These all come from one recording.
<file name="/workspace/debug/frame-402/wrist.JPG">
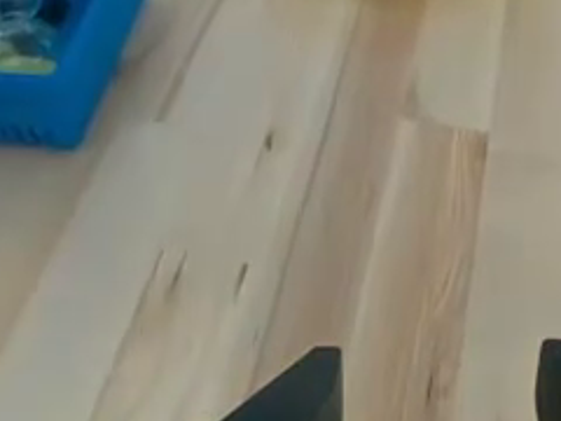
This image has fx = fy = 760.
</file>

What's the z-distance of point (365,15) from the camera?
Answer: 42.2 centimetres
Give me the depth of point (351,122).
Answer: 37.1 centimetres
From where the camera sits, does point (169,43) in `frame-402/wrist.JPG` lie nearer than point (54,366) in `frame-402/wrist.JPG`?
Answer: no
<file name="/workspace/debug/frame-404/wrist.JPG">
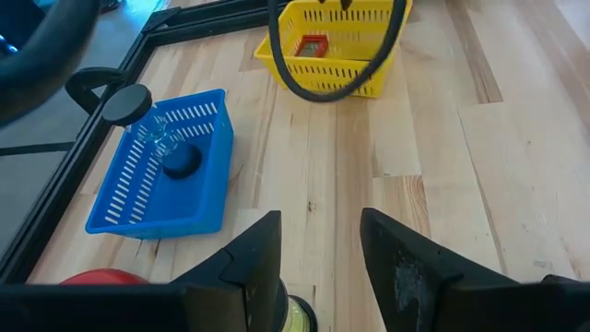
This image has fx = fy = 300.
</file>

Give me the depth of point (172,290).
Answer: 3.4 centimetres
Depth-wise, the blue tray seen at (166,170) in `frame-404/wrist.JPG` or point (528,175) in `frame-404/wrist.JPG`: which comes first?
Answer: point (528,175) in `frame-404/wrist.JPG`
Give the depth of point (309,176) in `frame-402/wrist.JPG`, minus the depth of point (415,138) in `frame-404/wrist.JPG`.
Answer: 5.8 centimetres
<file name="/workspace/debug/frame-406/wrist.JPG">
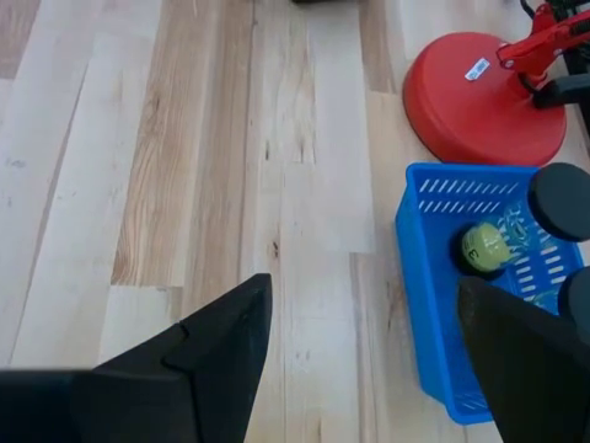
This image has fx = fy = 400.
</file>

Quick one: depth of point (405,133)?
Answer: 33.4 centimetres
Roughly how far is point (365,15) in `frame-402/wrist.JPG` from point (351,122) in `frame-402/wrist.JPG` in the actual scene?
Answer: 8.4 centimetres
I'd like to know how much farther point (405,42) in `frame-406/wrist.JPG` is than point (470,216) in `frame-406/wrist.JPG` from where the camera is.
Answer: 7.2 centimetres
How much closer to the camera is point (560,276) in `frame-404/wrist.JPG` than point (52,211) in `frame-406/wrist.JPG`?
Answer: 6.5 centimetres
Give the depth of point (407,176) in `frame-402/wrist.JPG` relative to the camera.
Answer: 34.7 centimetres
